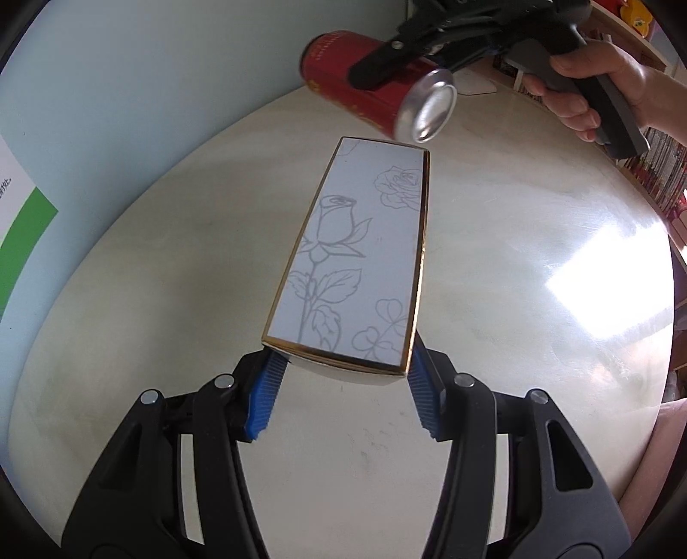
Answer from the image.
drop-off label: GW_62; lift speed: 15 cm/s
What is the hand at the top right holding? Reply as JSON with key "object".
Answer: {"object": "black handheld gripper"}
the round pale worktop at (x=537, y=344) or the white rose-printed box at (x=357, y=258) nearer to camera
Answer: white rose-printed box
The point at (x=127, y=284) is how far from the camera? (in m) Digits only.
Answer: 0.227
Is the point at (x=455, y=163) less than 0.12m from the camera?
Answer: no
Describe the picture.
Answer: A gripper's jaws hold a white box with a floral line design and gold edges above a pale round table, while a hand at the upper right uses another gripper to hold a red can.
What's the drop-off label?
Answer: It's GW_62.
